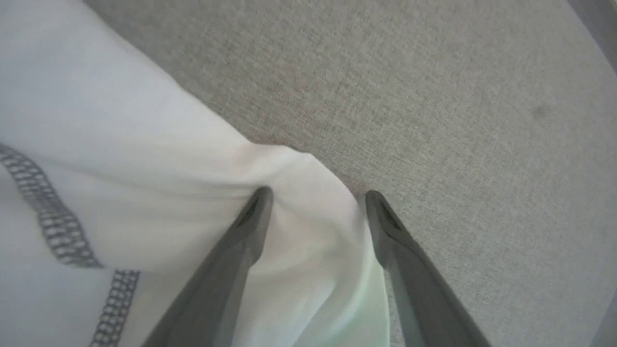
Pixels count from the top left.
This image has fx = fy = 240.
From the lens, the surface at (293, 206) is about 10 centimeters away.
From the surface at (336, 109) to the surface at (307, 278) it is 7 centimeters.
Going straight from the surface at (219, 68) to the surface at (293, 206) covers 6 centimeters.
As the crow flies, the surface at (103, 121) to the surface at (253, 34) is 6 centimeters.
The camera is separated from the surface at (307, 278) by 10 centimeters.
